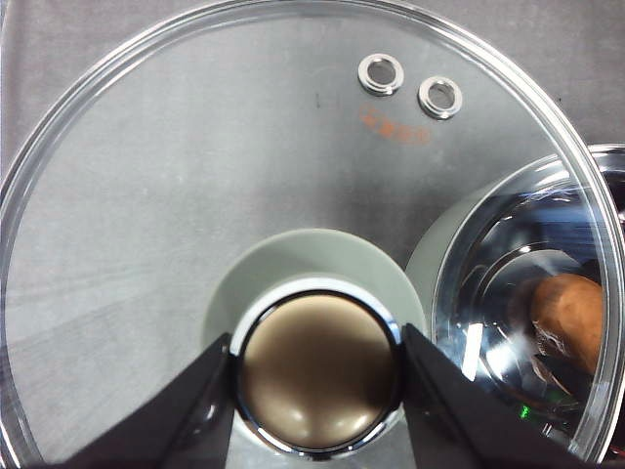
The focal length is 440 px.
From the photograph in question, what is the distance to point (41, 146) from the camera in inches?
6.20

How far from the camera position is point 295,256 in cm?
11.4

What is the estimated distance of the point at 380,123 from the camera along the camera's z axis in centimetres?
44.4

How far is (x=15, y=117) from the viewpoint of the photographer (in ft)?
1.51

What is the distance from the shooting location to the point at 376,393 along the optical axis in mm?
88

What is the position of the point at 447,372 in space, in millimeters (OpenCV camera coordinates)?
(23, 26, 83)

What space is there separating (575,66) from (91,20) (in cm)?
50.4

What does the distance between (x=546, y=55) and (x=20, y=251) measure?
55.7 centimetres

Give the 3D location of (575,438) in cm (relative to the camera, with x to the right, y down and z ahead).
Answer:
(10.1, 8.3, 18.0)

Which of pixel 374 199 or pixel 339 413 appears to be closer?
pixel 339 413

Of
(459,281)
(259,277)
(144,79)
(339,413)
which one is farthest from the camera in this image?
(144,79)

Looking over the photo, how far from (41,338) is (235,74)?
0.32 meters

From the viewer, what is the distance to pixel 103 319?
426 mm

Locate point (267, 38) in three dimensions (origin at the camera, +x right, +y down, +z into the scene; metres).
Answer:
(-0.060, -0.203, 0.464)

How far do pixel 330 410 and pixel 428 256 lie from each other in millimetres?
241

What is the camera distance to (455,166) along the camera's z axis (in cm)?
43.4

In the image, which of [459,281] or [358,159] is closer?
[459,281]

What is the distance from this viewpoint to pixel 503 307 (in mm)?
363

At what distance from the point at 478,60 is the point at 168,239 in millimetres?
345

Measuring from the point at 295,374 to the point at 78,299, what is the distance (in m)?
0.41

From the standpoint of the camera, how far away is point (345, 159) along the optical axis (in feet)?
1.45

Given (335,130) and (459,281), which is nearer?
(459,281)

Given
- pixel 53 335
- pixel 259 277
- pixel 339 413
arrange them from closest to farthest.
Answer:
pixel 339 413, pixel 259 277, pixel 53 335
